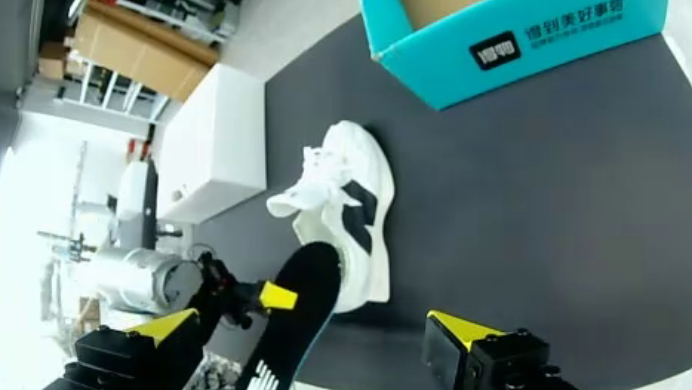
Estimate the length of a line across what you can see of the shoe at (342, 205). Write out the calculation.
Real size ≈ 22.6 cm
Edge pixels: (305, 149), (389, 276)
Apparent size = √((389 − 305)² + (276 − 149)²) = 152 px
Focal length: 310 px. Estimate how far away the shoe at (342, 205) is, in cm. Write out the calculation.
Distance = focal length × real size / apparent size = 310 × 22.6 / 152 = 46.1 cm
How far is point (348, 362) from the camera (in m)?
0.464
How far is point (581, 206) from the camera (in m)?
0.260
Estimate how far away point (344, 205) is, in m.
0.416
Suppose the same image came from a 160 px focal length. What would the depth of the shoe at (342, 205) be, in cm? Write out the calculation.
Distance = focal length × real size / apparent size = 160 × 22.6 / 152 = 23.8 cm
